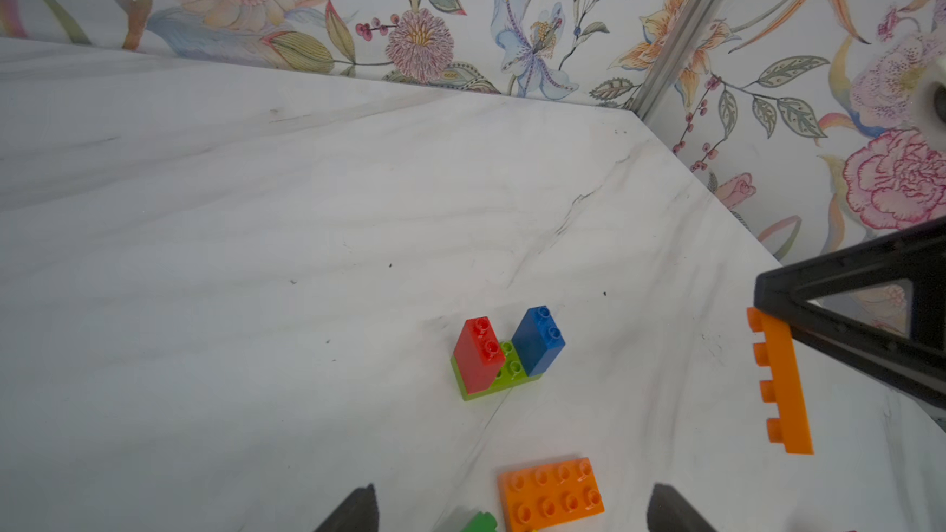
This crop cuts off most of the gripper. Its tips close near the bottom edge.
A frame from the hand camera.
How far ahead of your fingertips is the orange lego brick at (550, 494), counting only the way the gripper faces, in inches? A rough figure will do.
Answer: 3
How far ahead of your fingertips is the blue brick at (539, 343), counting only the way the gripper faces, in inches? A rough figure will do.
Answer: 6
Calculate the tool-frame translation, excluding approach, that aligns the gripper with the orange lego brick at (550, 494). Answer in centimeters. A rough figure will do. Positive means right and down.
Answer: (+2, +11)
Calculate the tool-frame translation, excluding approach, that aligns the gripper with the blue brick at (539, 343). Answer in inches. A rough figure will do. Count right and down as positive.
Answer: (+1, +2)
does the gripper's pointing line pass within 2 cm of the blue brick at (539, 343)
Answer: no
